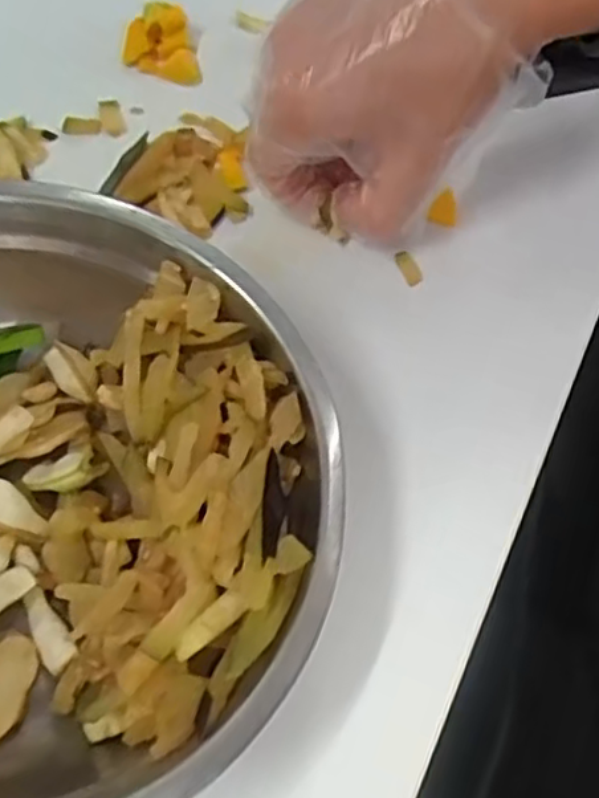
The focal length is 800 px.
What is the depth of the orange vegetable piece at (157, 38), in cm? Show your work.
Edges: (164, 1), (164, 80)
Physical size: about 3.9 cm
Size in the image = 80 - 1 = 79 px
Distance = focal length * physical size / size in the image = 800 * 3.9 / 79 = 39.5 cm
